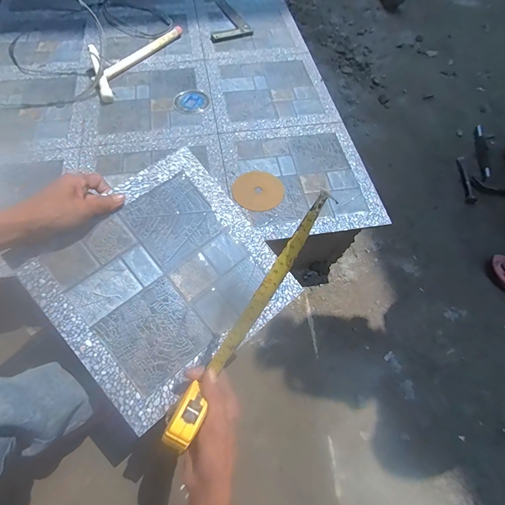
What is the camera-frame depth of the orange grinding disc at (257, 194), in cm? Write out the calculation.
Edges: (231, 191), (284, 191)
Real span across the view ~ 10.8 cm
Apparent span = 284 - 231 = 53 px
Focal length ~ 310 px
Distance = focal length * real span / apparent span = 310 * 10.8 / 53 = 63.2 cm
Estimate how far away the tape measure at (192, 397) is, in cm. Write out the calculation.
Edges: (321, 190), (170, 448)
Real span across the view ~ 30.2 cm
Apparent span = sqrt((321 - 170)**2 + (448 - 190)**2) = 299 px
Distance = focal length * real span / apparent span = 310 * 30.2 / 299 = 31.3 cm
